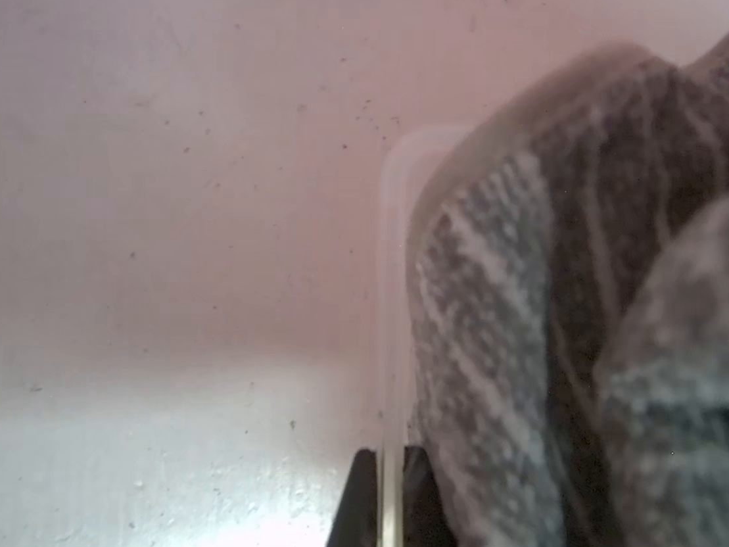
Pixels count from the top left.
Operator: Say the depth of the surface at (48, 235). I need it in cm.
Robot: Around 12.2 cm
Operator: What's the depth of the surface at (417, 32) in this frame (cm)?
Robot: Around 14.6 cm
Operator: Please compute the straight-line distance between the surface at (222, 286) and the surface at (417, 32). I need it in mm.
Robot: Around 102 mm
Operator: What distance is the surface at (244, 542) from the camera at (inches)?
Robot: Around 5.7 in
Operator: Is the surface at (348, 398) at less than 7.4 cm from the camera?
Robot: No
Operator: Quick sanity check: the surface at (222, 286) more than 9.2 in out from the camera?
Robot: No
